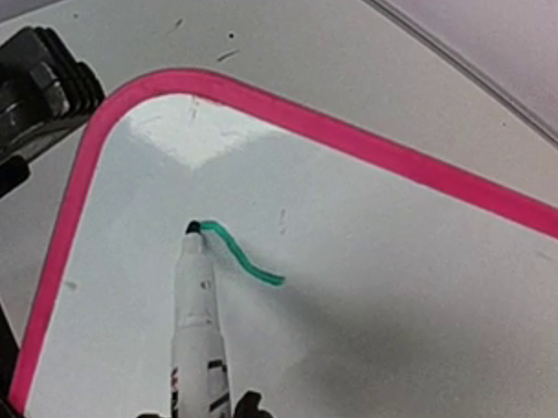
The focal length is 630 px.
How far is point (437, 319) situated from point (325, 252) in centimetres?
2.8

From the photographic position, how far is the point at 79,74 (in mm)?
135

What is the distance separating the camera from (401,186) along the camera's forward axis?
0.125 metres

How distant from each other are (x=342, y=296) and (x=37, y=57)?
0.083 metres

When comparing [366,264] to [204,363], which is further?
[366,264]

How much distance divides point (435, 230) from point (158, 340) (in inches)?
2.60

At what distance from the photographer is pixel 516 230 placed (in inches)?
4.89

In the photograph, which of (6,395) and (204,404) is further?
(6,395)

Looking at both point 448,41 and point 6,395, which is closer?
point 6,395

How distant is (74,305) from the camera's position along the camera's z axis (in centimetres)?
14.3

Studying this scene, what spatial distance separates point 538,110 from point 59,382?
0.571 m

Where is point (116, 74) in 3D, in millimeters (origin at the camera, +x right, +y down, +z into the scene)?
(-136, -112, 508)

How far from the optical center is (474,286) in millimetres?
128

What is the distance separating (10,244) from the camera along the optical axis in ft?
1.289

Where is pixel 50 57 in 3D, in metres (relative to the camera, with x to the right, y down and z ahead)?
(-0.049, -0.032, 0.127)

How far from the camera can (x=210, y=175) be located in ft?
0.426

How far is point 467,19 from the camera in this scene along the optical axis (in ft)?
2.027

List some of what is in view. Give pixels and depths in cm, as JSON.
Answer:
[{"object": "whiteboard", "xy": [452, 378], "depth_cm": 13.4}, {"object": "marker", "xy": [197, 325], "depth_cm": 10.9}]
